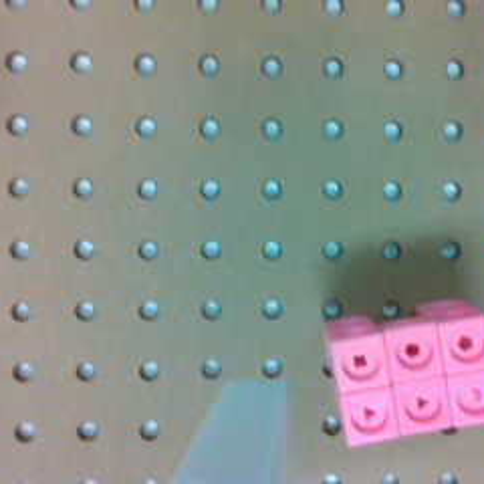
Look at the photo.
Query: Can you estimate how wide the pink block at pixel 422,406 actually is?
(A) 3.2 cm
(B) 1.9 cm
(C) 5.3 cm
Result: (B) 1.9 cm
